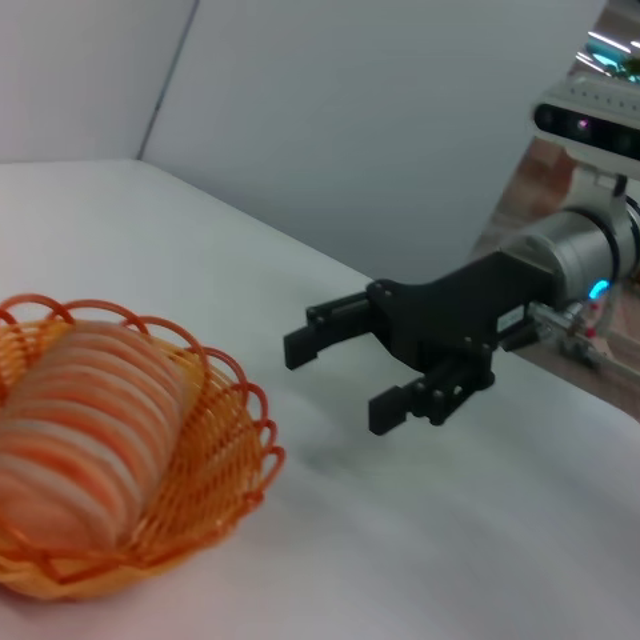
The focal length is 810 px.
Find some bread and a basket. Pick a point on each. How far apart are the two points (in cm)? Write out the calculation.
Bread: at (70, 463), depth ≈ 26.2 cm
Basket: at (227, 459), depth ≈ 35.2 cm
Difference across the image ≈ 4.2 cm
Depth difference = 35.2 - 26.2 = 9.0 cm
Distance = sqrt(difference across the image^2 + depth difference^2) = sqrt(4.2^2 + 9.0^2) = 9.9 cm
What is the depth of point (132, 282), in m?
0.56
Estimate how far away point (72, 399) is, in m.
0.29
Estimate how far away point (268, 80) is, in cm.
81.3
